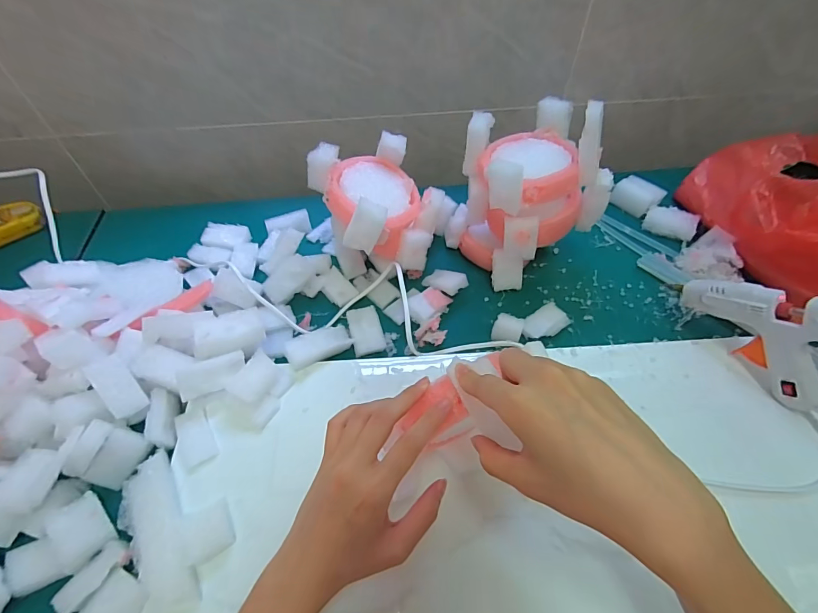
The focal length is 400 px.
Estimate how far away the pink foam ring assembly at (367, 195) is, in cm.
46.5
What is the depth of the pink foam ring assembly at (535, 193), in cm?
45.2
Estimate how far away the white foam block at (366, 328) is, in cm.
43.9
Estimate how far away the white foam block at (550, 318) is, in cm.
44.5
